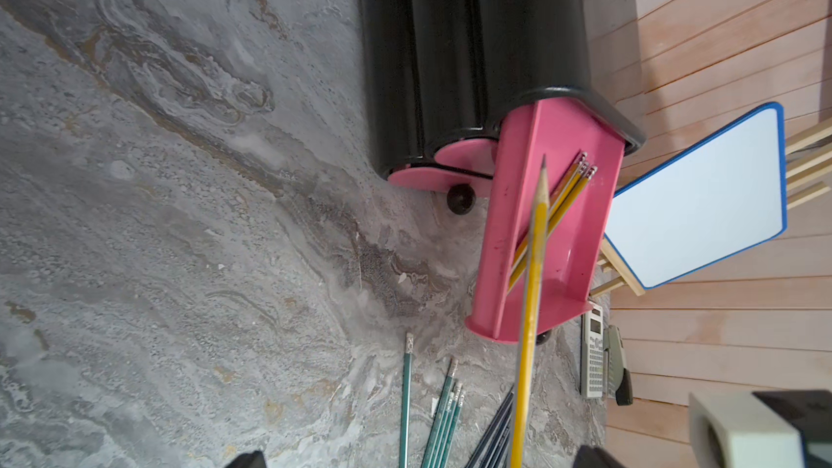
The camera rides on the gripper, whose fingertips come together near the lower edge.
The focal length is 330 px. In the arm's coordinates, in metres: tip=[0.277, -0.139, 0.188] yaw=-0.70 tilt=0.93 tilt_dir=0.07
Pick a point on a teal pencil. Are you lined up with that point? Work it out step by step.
Teal pencil: pixel (407, 357)
Spot straight below the gripper: (237, 382)
Offset right in the image ≈ 0.147 m
Offset up in the image ≈ 0.004 m
Image right, in the arm's axes = (cos(yaw), sin(yaw)) = (cos(-0.70), sin(-0.70)) = (0.765, -0.644)
Image up, in the arm's axes = (-sin(yaw), cos(yaw)) = (0.644, 0.765)
Move = offset right · image right + offset up · image up = 0.147 · (0.765, -0.644) + 0.004 · (0.644, 0.765) = (0.115, -0.092) m
Goal = tip + move = (0.277, -0.139) + (0.115, -0.092) = (0.392, -0.231) m
Length of the move = √(0.115² + (-0.092)²) = 0.147 m
Lined up (within 0.02 m)? 0.147 ≥ 0.02, so no
